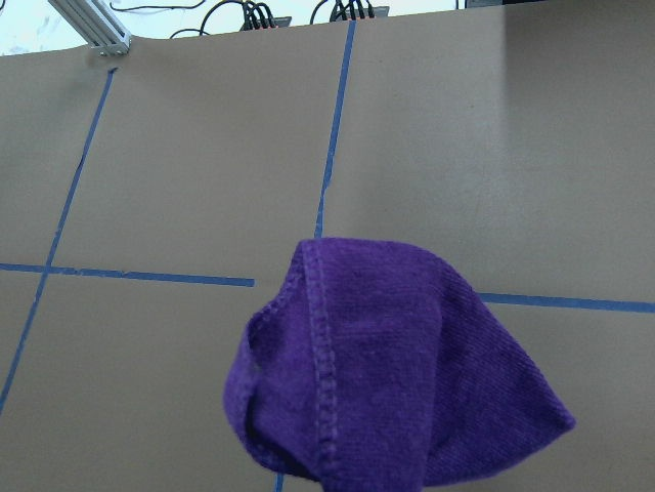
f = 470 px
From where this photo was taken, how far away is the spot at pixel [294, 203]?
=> I'd say 60.6 cm.
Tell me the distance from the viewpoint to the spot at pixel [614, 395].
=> 44.4 cm or so.
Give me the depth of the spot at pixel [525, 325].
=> About 48.5 cm.
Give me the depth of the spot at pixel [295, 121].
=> About 65.0 cm from the camera.
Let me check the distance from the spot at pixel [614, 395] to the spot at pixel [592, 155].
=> Roughly 25.7 cm in a straight line.
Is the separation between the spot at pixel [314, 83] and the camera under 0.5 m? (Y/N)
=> N
